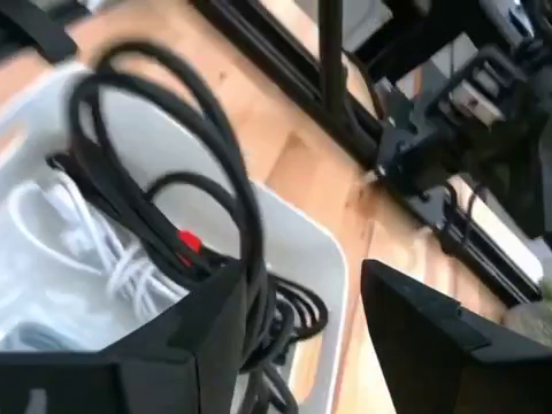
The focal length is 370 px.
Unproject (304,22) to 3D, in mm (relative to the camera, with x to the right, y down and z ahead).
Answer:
(36, -235, 474)

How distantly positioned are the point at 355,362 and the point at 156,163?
23.5 centimetres

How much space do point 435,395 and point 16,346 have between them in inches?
7.62

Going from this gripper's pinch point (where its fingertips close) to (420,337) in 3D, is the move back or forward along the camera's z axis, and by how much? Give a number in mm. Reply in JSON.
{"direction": "back", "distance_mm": 37}

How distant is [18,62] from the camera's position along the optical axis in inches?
9.66

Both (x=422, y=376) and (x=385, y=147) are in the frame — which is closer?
(x=422, y=376)

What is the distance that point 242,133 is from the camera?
1.143ft

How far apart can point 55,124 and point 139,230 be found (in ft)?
0.227

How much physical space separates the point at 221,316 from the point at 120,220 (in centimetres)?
15.6

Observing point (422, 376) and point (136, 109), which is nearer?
point (422, 376)

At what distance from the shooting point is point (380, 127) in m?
0.468

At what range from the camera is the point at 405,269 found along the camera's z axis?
41.8cm

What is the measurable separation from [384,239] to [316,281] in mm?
205

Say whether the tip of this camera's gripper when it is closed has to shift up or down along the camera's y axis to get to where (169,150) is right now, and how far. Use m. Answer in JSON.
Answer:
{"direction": "up", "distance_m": 0.052}

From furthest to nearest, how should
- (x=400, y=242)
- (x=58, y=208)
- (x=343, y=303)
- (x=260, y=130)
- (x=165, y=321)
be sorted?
(x=400, y=242) → (x=260, y=130) → (x=343, y=303) → (x=58, y=208) → (x=165, y=321)

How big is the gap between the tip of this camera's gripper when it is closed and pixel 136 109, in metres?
0.142

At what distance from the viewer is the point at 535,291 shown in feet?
1.780

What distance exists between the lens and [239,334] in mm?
92

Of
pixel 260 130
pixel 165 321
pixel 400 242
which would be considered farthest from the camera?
pixel 400 242

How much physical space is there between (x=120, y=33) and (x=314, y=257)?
0.243 metres

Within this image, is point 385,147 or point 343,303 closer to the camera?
point 343,303

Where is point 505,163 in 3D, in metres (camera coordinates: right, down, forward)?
(0.145, -0.027, 0.235)

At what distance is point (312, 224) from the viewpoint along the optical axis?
23.4 cm

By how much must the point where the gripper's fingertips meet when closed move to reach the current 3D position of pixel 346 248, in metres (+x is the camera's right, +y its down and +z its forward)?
(0.061, 0.023, 0.263)

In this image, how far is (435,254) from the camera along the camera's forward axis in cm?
47.0

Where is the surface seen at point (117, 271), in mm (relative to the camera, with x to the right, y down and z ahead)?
(-87, 36, 204)

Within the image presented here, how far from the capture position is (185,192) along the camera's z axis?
0.768 ft
